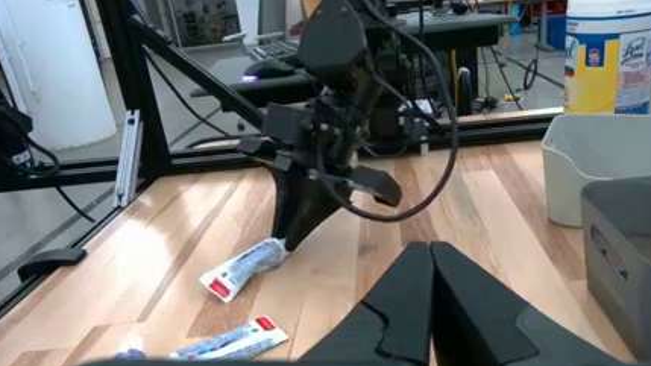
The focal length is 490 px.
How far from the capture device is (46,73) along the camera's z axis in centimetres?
364.4

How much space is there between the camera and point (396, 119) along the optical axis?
2.425 ft

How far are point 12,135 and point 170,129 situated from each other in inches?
8.93

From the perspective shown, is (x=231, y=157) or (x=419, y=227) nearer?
(x=419, y=227)

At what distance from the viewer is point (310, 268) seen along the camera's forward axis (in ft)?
1.565

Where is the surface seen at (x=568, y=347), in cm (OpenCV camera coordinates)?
(3.1, 2.1, 5.9)

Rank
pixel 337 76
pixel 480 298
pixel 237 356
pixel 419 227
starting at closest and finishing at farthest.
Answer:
pixel 480 298
pixel 237 356
pixel 337 76
pixel 419 227

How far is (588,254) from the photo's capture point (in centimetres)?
36.9

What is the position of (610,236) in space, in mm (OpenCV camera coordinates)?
(194, 36, 315)

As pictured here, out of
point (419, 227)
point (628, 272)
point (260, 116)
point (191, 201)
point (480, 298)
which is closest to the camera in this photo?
point (480, 298)

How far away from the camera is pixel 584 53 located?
596 millimetres

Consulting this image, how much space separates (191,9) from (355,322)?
467.1 centimetres

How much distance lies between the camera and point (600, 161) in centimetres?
54.7

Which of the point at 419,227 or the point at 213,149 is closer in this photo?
the point at 419,227

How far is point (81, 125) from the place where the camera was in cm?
375.9

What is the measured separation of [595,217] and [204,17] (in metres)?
4.458

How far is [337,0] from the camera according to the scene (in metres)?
0.459

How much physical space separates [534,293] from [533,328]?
357 mm

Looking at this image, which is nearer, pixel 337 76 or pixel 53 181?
pixel 337 76

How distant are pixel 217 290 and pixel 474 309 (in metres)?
0.412

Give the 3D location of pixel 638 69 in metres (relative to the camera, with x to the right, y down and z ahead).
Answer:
(0.399, -0.146, 0.584)

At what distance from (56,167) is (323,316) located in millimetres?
636

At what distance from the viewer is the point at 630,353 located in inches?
12.17
